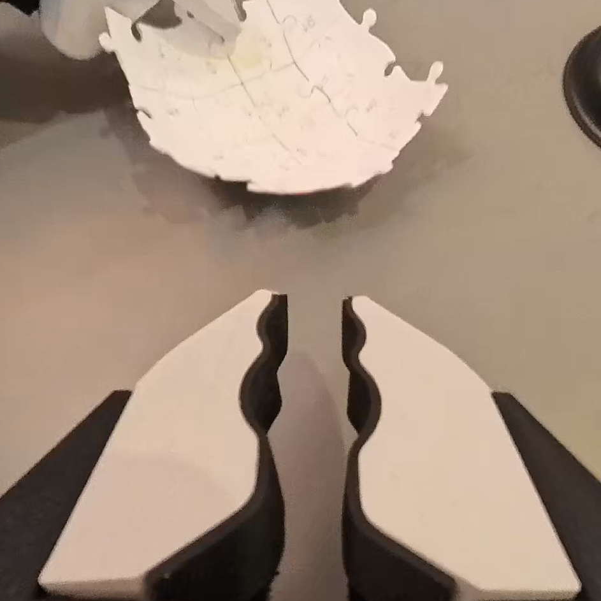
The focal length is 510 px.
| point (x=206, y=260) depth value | 8 inches. |
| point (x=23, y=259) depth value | 8 inches. |
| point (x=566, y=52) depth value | 9 inches. |
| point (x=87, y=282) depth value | 8 inches. |
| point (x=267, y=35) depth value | 9 inches. |
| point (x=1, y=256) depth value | 8 inches. |
